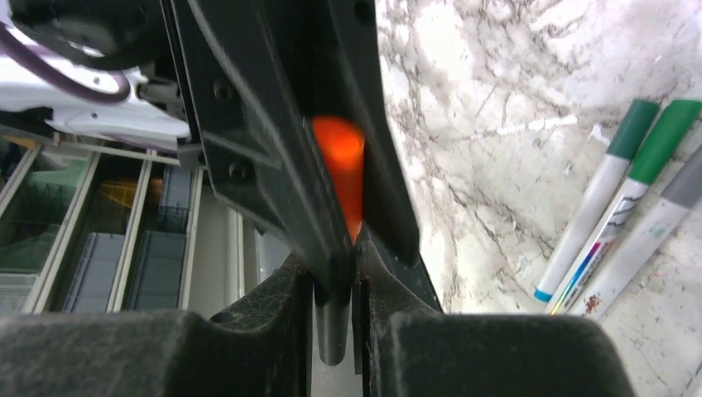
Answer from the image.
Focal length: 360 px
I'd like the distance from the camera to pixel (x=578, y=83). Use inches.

approximately 8.7 inches

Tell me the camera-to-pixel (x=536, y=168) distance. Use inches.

approximately 9.4 inches

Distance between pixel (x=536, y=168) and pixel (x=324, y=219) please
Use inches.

approximately 7.9 inches

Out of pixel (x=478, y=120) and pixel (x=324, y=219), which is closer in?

pixel (x=324, y=219)

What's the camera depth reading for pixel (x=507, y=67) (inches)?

approximately 10.8 inches

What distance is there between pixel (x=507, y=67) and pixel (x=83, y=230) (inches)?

approximately 98.0 inches

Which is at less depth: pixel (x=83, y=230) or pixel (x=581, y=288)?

pixel (x=581, y=288)

